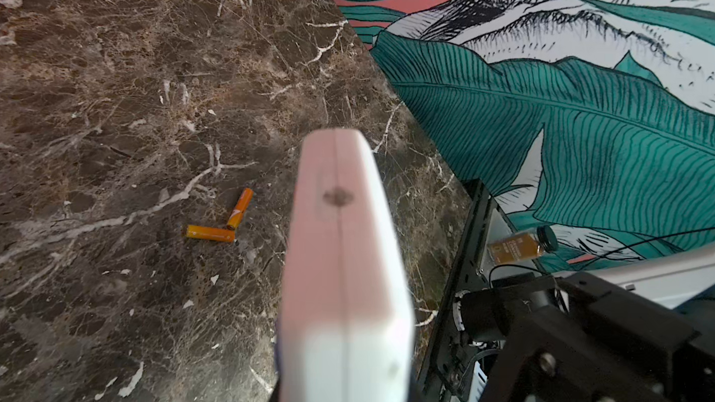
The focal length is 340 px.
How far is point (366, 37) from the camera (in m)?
0.71
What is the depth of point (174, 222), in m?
0.30
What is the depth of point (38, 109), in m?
0.27
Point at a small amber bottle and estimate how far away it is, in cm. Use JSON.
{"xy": [521, 245], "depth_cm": 59.0}
